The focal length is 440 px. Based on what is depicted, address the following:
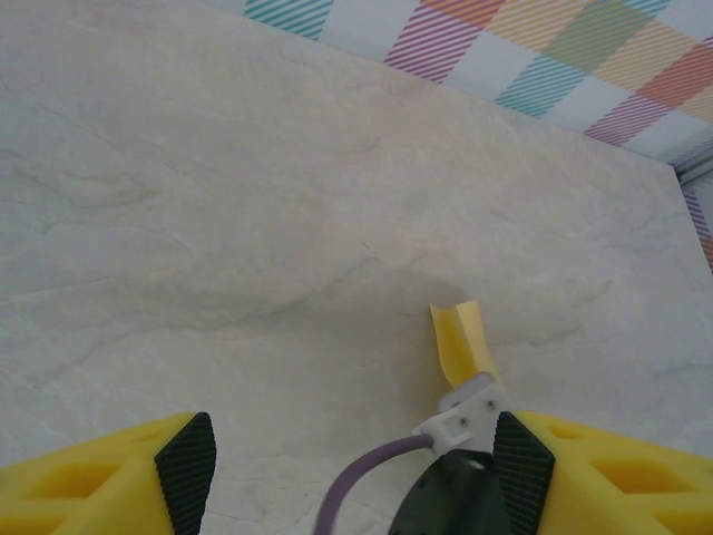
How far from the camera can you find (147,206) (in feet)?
1.159

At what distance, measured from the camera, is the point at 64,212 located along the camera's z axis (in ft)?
1.070

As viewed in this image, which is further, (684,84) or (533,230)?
(684,84)

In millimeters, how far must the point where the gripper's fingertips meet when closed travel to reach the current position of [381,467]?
287

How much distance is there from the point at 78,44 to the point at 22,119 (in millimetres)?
93

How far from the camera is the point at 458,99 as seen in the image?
1.859 feet

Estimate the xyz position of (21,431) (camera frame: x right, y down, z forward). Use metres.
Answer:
(-0.204, 0.101, 0.269)

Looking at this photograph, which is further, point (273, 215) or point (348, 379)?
point (273, 215)

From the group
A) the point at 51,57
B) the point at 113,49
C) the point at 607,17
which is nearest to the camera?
the point at 51,57

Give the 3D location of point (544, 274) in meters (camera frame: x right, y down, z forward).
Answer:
(0.227, 0.007, 0.510)

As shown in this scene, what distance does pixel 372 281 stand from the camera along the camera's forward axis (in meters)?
0.413

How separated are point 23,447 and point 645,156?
89.5 centimetres

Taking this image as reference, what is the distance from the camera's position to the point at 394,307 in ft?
1.354

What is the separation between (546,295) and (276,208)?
32.0cm

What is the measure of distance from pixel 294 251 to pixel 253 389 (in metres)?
0.125

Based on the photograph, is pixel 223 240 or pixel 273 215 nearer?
pixel 223 240

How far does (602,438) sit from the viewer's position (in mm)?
74

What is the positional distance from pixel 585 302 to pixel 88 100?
0.558 meters

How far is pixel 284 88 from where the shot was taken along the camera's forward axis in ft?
1.497

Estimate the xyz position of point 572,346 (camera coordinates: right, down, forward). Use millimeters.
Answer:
(248, 86, 486)

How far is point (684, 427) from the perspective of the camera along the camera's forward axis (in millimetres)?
511

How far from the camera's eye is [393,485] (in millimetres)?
349

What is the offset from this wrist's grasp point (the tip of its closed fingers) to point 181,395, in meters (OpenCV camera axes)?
(-0.122, 0.055, 0.220)

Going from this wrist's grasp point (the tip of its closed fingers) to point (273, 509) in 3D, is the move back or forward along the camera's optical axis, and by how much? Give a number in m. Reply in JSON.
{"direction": "forward", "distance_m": 0.216}

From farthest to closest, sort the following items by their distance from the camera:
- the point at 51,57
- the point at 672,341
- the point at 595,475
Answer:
the point at 672,341
the point at 51,57
the point at 595,475

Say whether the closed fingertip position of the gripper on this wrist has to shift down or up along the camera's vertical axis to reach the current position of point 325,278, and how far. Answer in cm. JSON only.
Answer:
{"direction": "up", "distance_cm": 2.7}

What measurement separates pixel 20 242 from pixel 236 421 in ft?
0.657
